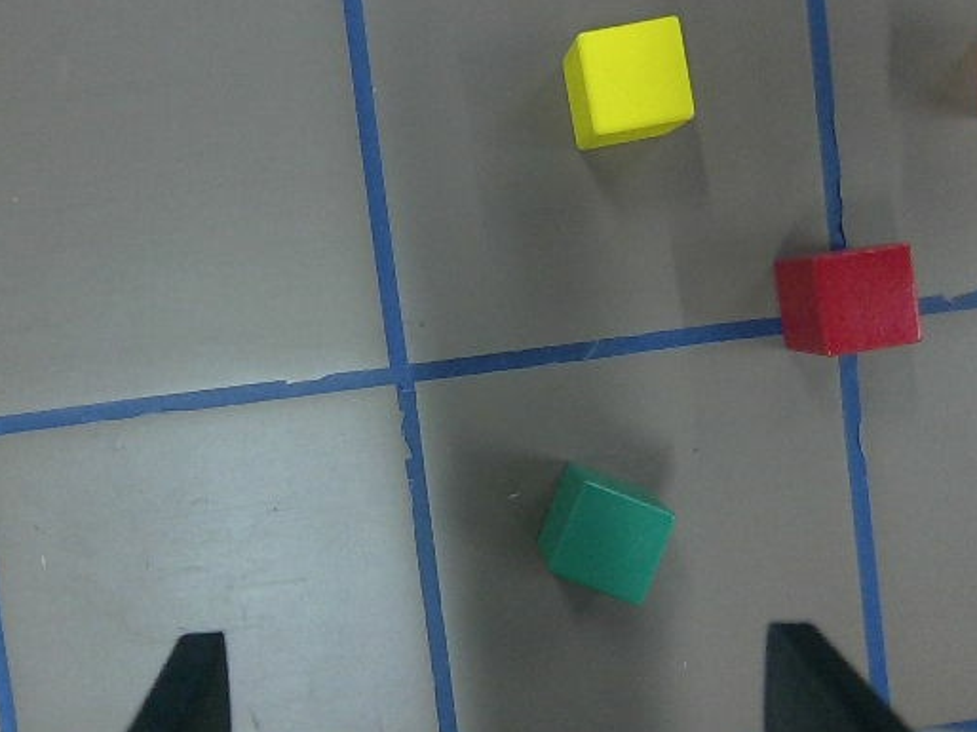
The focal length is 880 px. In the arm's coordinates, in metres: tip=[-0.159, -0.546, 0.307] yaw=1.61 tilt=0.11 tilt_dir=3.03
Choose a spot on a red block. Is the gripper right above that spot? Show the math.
Red block: at (844, 299)
Where the gripper would land: (440, 432)
Gap right in the image ≈ 0.195 m
Gap up in the image ≈ 0.066 m
Image right, in the arm's axes = (cos(yaw), sin(yaw)) = (cos(1.61), sin(1.61)) = (-0.039, 0.999)
Image up, in the arm's axes = (-sin(yaw), cos(yaw)) = (-0.999, -0.039)
Move = gap right · image right + gap up · image up = 0.195 · (-0.039, 0.999) + 0.066 · (-0.999, -0.039) = (-0.074, 0.192) m
New position = tip + move = (-0.159, -0.546) + (-0.074, 0.192) = (-0.233, -0.354) m
Length of the move = √((-0.074)² + 0.192²) = 0.206 m
Lined up (within 0.02 m)? 0.206 ≥ 0.02, so no
